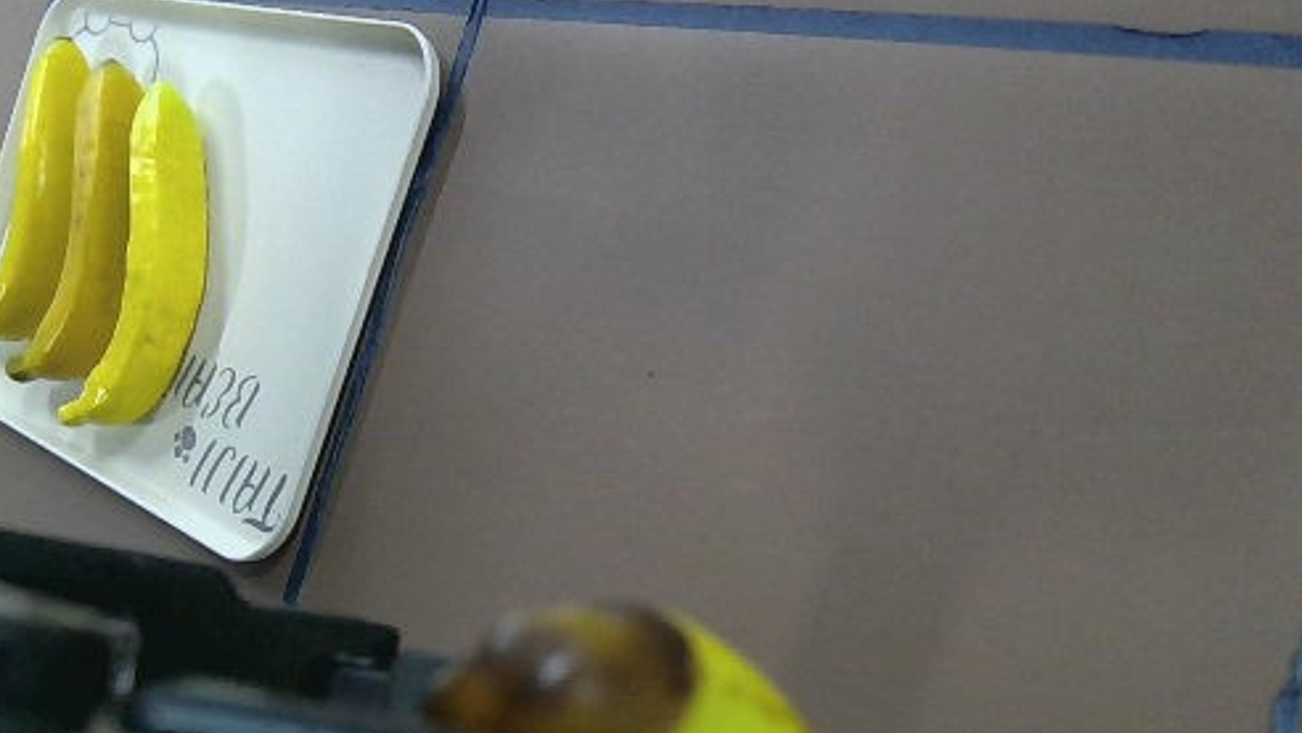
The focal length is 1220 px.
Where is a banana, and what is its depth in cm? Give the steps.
Position in the image: (33, 252)
Endpoints: (4, 336), (76, 49)
Size in pixels = sqrt((76 - 4)**2 + (336 - 49)**2) = 296 px
Real size ~ 17.7 cm
Distance from the camera = focal length * real size / size in pixels = 1220 * 17.7 / 296 = 73.0 cm
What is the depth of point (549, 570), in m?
0.487
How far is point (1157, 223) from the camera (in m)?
0.366
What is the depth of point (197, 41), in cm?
68.7
